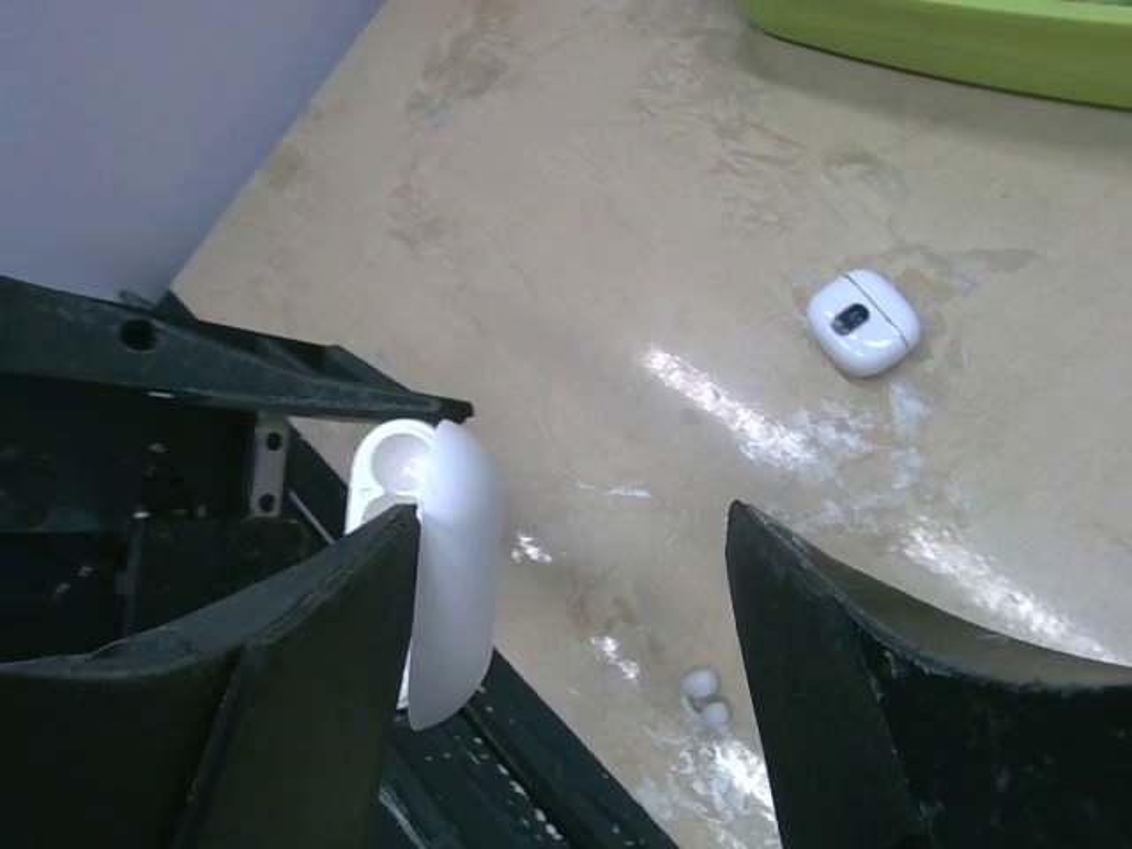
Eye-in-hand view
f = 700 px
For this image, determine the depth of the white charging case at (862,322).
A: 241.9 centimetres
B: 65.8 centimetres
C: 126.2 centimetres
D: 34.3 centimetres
D
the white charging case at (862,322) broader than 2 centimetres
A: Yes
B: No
A
